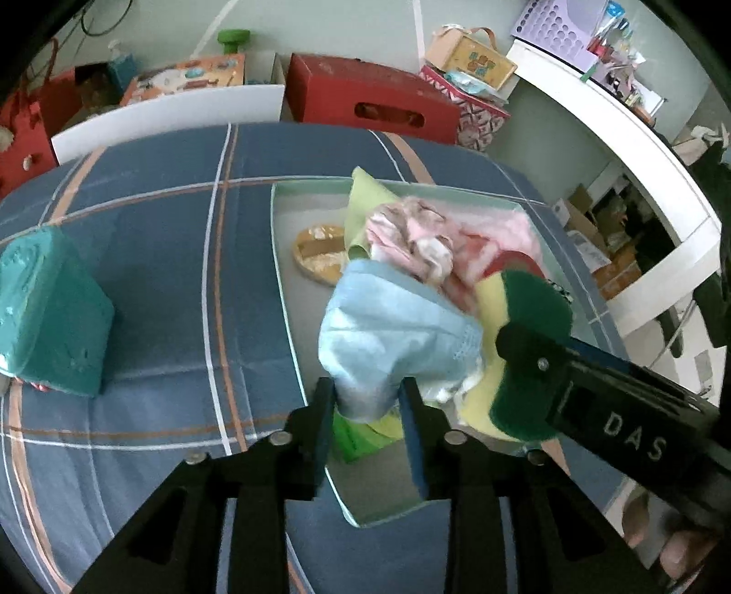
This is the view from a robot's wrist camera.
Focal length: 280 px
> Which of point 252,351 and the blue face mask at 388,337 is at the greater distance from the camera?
point 252,351
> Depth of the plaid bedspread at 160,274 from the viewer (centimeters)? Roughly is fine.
around 16 centimeters
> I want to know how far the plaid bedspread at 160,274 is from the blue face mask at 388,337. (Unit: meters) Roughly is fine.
around 0.16 meters
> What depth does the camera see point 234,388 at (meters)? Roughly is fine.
around 0.14 meters
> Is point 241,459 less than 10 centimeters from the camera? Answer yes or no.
yes
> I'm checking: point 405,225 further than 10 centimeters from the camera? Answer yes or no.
yes
